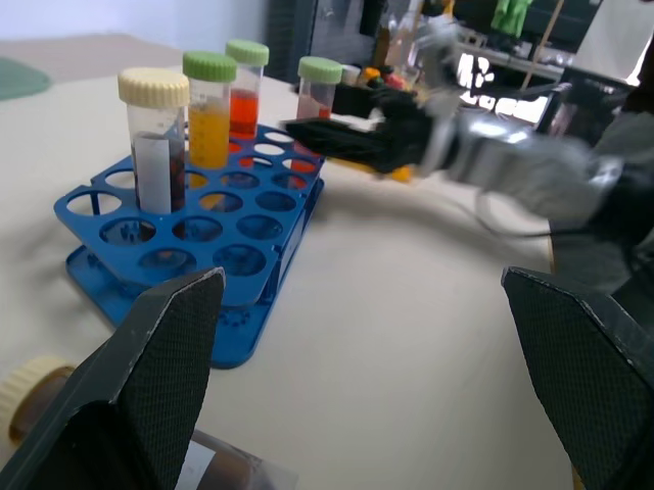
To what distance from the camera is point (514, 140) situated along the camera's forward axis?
327 millimetres

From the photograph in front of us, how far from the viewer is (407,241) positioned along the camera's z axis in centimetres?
35.3

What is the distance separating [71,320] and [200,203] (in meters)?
0.10

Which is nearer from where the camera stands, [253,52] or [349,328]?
[349,328]

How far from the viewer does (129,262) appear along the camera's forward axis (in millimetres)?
207

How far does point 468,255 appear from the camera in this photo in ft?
1.16

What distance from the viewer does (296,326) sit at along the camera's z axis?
248mm

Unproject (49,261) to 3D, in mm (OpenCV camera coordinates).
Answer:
(-177, 10, 254)

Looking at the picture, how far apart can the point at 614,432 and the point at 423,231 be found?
12.46 inches

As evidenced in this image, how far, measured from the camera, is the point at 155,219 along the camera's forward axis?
0.782ft

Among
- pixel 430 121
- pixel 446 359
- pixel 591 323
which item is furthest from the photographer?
pixel 430 121

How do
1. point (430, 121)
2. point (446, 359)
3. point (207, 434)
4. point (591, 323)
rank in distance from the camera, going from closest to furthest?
point (591, 323)
point (207, 434)
point (446, 359)
point (430, 121)

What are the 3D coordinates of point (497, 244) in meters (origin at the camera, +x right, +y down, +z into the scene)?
(0.160, -0.002, 0.380)

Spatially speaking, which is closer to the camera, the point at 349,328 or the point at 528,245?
the point at 349,328

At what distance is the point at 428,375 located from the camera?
23.6cm

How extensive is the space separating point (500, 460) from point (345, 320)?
11.3 centimetres

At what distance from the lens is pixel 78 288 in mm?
241

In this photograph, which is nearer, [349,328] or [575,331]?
[575,331]

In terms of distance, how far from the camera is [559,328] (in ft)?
0.26

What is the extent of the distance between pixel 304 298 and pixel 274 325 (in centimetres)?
3.2

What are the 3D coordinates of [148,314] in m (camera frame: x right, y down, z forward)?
(-0.031, 0.012, 0.071)

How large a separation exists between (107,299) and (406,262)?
0.700ft

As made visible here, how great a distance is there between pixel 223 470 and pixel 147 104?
0.576 feet
